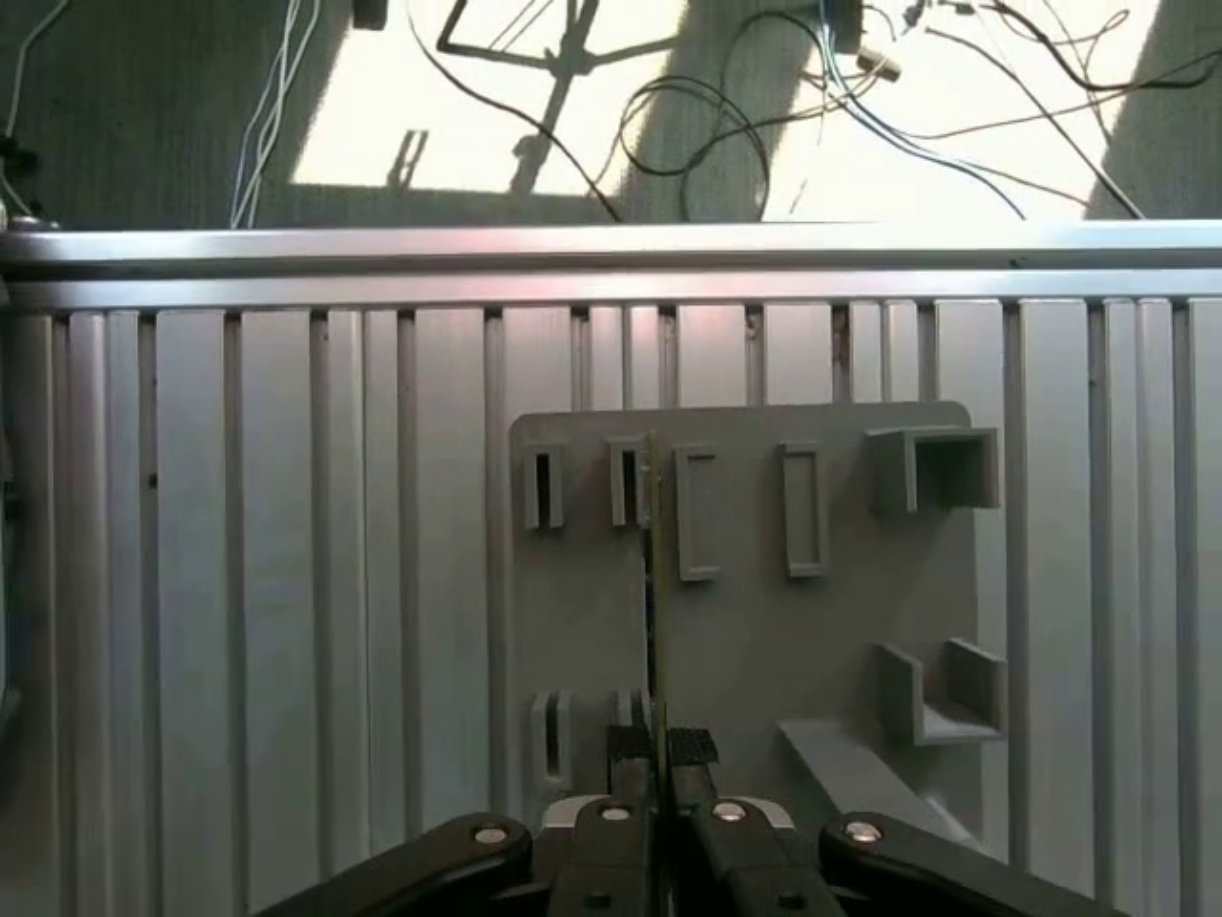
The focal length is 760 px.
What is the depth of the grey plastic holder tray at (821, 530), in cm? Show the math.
Real span ≈ 20.7 cm
Edge pixels: (511, 611), (976, 620)
Apparent span = √((976 - 511)² + (620 - 611)²) = 465 px
Depth = focal length × real span / apparent span = 760 × 20.7 / 465 = 33.8 cm
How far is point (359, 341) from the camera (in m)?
0.344
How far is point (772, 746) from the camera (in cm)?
33.5
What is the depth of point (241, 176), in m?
1.182
